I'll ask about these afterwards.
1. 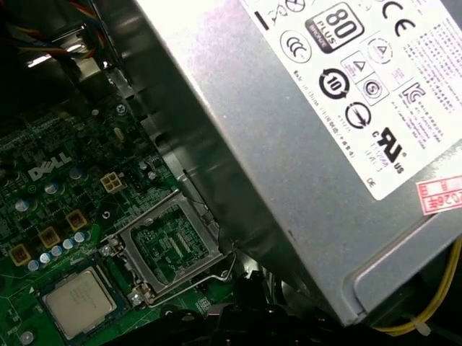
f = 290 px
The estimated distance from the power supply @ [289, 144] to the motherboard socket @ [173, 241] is 6 inches.
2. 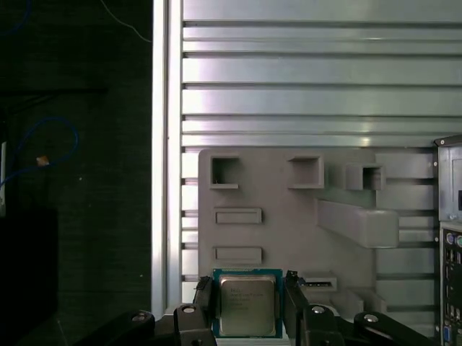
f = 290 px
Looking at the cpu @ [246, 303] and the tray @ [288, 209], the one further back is the tray.
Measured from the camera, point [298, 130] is 14 inches away.
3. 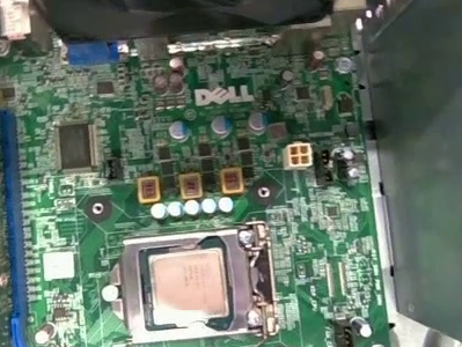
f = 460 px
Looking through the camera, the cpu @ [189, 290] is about 8 inches away.
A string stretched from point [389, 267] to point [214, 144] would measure 4 inches.
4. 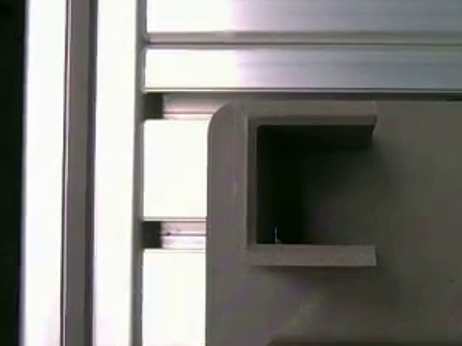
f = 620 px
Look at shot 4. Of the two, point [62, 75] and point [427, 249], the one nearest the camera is point [427, 249].
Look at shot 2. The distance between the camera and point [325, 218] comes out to 13 inches.
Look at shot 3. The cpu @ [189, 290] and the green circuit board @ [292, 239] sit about 2 inches from each other.
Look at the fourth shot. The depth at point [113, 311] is 8 inches.
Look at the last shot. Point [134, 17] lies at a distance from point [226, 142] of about 2 inches.
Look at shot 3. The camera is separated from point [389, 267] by 9 inches.
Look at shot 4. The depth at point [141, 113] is 8 inches.
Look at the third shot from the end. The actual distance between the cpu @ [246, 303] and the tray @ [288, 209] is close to 8 inches.
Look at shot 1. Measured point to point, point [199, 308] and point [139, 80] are 6 inches apart.
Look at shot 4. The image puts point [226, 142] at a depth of 8 inches.
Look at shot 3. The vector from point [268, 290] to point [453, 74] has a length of 4 inches.
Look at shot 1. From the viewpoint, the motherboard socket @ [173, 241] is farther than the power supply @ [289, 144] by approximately 5 inches.
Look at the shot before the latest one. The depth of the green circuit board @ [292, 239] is 8 inches.
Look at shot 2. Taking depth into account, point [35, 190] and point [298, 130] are 50 inches apart.
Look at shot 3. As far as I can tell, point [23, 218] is 8 inches from the camera.
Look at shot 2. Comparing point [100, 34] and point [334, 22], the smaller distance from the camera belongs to point [334, 22].
